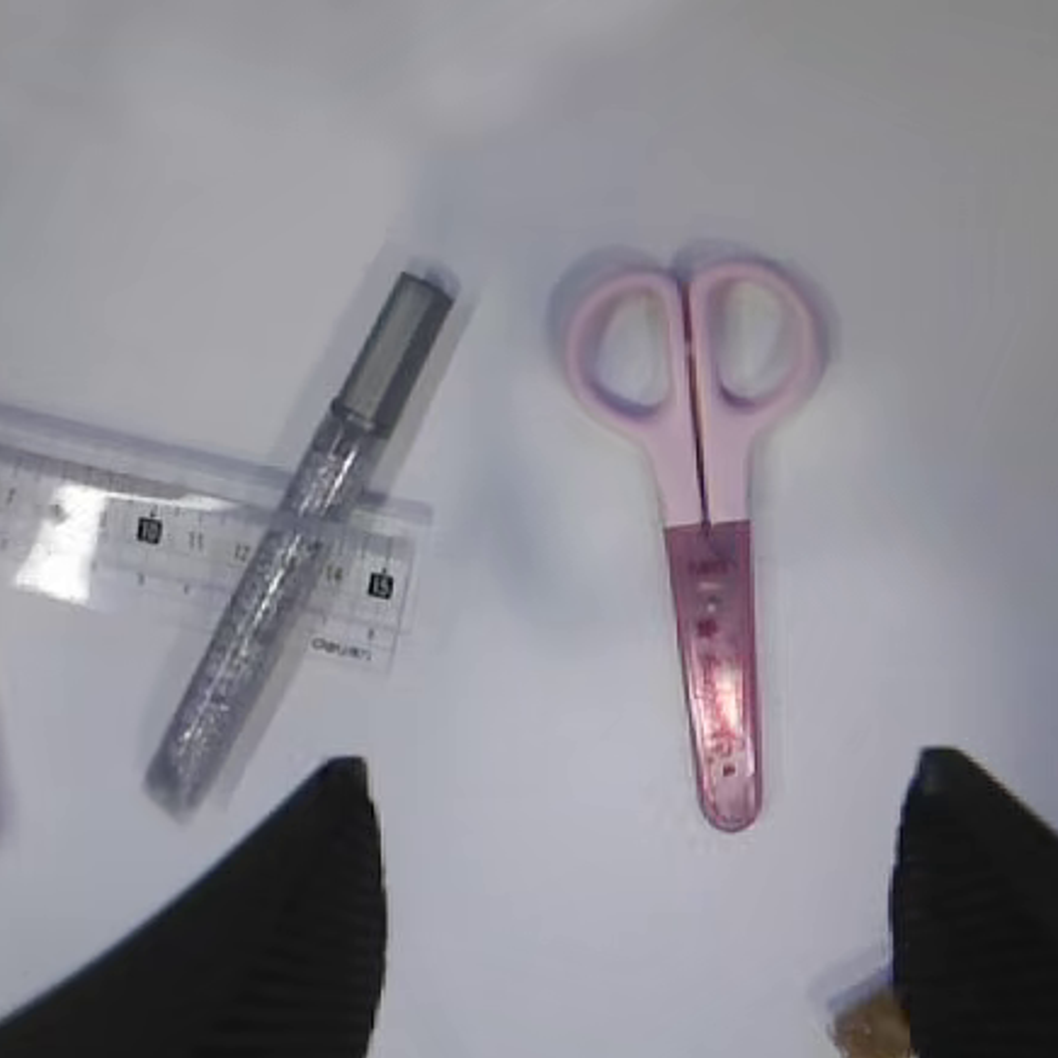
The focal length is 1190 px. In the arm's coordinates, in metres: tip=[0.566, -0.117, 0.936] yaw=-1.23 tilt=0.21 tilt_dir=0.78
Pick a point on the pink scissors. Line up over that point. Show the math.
Pink scissors: pixel (700, 498)
Spot straight below the gripper: (678, 507)
Offset right in the image ≈ 0.005 m
Offset up in the image ≈ 0.001 m
Image right, in the arm's axes = (cos(yaw), sin(yaw)) = (cos(-1.23), sin(-1.23)) = (0.334, -0.942)
Image up, in the arm's axes = (-sin(yaw), cos(yaw)) = (0.942, 0.334)
Move = offset right · image right + offset up · image up = 0.005 · (0.334, -0.942) + 0.001 · (0.942, 0.334) = (0.003, -0.004) m
New position = tip + move = (0.566, -0.117) + (0.003, -0.004) = (0.569, -0.121) m
Distance to move = √(0.003² + (-0.004)²) = 0.005 m
Lined up already (within 0.02 m)? 0.005 < 0.02, so yes
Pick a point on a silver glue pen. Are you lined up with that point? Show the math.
Silver glue pen: pixel (294, 547)
Spot straight below the gripper: (678, 507)
Offset right in the image ≈ -0.081 m
Offset up in the image ≈ -0.010 m
Image right, in the arm's axes = (cos(yaw), sin(yaw)) = (cos(-1.23), sin(-1.23)) = (0.334, -0.942)
Image up, in the arm's axes = (-sin(yaw), cos(yaw)) = (0.942, 0.334)
Move = offset right · image right + offset up · image up = -0.081 · (0.334, -0.942) + (-0.010) · (0.942, 0.334) = (-0.036, 0.073) m
New position = tip + move = (0.566, -0.117) + (-0.036, 0.073) = (0.530, -0.044) m
Distance to move = √((-0.036)² + 0.073²) = 0.081 m
Lined up (within 0.02 m)? 0.081 ≥ 0.02, so no
